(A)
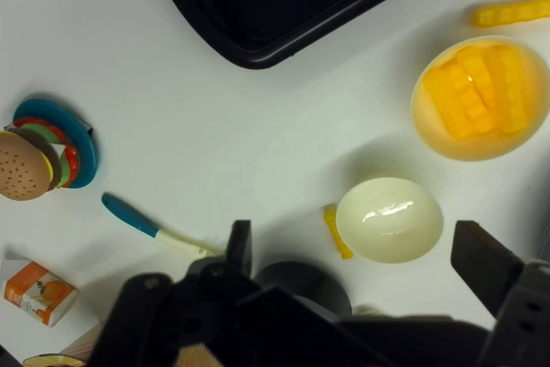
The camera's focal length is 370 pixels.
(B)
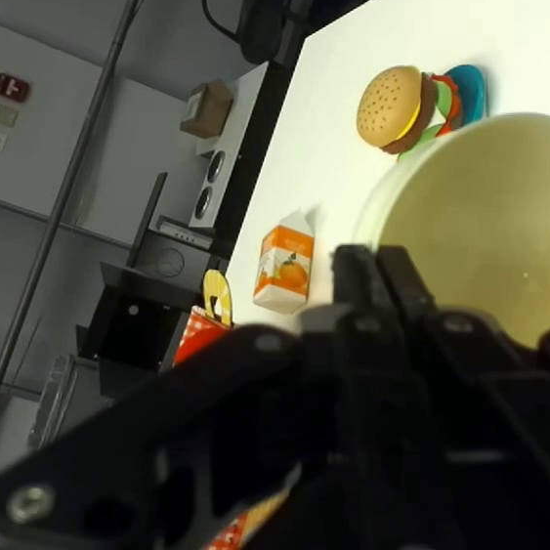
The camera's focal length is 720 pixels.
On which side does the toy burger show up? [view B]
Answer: right
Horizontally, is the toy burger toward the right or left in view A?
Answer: left
